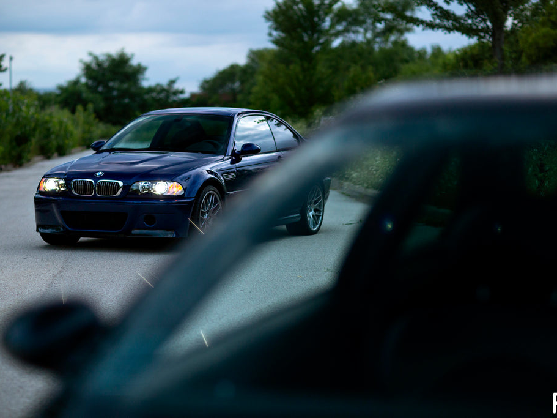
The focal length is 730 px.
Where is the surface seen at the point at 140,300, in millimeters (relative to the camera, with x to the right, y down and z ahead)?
(-272, 181, 1445)

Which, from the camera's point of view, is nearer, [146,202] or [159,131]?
[146,202]

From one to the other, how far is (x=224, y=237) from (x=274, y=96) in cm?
4949

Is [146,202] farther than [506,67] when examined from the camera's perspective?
Yes

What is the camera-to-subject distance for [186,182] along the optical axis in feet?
25.6

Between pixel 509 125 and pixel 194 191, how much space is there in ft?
21.7

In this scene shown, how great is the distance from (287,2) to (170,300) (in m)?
44.5

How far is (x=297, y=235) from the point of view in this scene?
28.3 ft

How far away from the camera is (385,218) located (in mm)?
1940

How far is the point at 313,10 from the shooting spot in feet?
145

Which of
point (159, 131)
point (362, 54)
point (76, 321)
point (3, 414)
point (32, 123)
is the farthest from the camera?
point (362, 54)

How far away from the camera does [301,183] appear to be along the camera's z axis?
1452 millimetres

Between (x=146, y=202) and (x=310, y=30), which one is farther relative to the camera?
(x=310, y=30)

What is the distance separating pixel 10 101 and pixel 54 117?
1157 cm

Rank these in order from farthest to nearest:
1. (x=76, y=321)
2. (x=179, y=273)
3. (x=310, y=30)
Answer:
1. (x=310, y=30)
2. (x=76, y=321)
3. (x=179, y=273)

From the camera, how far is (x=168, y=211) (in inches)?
303

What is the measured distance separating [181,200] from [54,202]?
147 centimetres

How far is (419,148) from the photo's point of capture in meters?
1.55

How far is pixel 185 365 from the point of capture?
1423mm

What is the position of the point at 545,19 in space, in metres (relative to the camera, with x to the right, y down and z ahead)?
(7.57, -5.37, 20.87)

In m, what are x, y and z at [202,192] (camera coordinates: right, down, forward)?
(-0.83, -0.18, 7.99)

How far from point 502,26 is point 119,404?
25764 millimetres

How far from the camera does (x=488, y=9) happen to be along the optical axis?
2438cm
